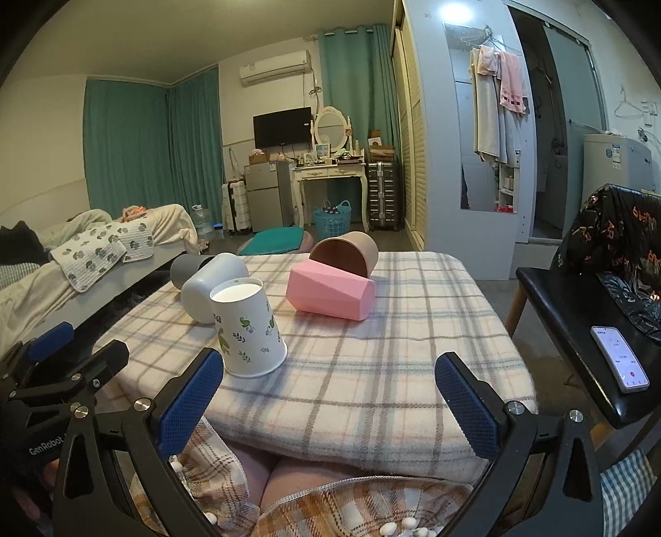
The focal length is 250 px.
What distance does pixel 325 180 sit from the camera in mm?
2659

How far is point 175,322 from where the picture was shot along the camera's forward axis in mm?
324

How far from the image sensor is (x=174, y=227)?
1498 mm

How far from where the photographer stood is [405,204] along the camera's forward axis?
246.1cm

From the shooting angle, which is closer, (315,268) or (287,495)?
(287,495)

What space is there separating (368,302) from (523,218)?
4.975 ft

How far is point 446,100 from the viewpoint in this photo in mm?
1010

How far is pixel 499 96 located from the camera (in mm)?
866

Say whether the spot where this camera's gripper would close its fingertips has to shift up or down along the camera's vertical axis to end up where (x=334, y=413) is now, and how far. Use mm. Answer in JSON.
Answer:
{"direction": "down", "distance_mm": 72}

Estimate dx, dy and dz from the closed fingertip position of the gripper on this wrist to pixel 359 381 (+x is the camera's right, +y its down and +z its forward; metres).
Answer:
(0.025, 0.056, 0.086)

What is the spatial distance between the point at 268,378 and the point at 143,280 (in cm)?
190.8

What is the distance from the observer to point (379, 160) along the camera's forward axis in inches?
89.74

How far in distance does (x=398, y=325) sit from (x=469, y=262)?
1.35m

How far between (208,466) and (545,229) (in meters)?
2.23

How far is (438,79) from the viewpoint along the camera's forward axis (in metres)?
0.96

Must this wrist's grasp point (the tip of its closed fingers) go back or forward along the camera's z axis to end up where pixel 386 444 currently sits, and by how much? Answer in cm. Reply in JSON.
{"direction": "forward", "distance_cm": 2.6}

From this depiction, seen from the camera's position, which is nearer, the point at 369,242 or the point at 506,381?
the point at 506,381

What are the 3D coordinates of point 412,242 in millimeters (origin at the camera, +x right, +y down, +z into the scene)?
(690, -297, 2057)

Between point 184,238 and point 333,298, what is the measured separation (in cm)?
168.7

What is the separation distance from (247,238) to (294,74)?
6.833 ft

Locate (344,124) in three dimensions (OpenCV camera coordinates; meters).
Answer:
(0.155, -1.680, 2.419)

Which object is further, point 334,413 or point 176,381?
point 334,413

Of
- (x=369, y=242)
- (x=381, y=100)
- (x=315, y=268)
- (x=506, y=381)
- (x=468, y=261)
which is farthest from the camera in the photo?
(x=381, y=100)

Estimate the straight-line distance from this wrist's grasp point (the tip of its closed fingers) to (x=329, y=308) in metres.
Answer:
0.16

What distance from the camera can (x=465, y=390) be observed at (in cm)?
7.5

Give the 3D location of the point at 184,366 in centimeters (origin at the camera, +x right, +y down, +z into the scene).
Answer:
(-16.5, 9.9, 24.1)

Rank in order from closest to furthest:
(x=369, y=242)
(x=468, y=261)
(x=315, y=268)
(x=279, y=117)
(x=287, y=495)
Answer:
(x=287, y=495), (x=315, y=268), (x=369, y=242), (x=468, y=261), (x=279, y=117)
